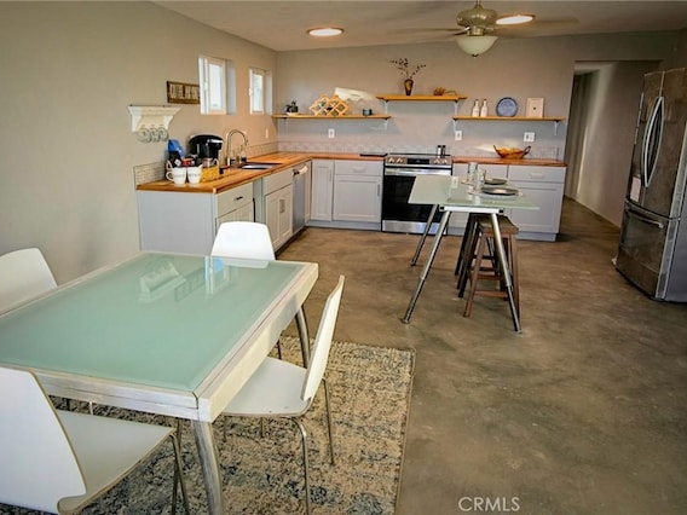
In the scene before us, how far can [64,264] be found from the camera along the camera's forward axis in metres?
2.89

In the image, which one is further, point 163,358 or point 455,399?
point 455,399

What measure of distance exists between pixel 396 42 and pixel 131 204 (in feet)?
12.4

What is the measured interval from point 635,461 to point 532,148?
457 cm

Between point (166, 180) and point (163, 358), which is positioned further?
point (166, 180)

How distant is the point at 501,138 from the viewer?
6.11 metres

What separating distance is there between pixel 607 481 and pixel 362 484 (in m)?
0.94

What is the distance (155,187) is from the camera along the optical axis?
11.6ft

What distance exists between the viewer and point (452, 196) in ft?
11.4

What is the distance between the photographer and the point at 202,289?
6.24 feet

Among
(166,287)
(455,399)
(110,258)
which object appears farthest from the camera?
(110,258)

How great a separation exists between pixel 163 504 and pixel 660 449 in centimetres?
200

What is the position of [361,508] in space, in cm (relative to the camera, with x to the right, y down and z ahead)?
(6, 87, 180)

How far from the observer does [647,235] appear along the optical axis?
4.07 m

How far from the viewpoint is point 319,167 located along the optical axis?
606 centimetres

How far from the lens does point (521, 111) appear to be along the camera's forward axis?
598 cm

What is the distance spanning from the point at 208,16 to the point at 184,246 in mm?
1904

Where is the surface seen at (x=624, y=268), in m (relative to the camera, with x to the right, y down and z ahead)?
(2.40, 0.10, 4.50)

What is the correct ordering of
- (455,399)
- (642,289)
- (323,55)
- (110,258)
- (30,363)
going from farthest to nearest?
(323,55) → (642,289) → (110,258) → (455,399) → (30,363)

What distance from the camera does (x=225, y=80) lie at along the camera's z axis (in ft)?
16.7

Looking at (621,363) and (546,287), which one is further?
(546,287)

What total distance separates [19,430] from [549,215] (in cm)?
544

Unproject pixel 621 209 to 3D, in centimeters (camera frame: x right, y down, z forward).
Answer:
(339, -58, 643)
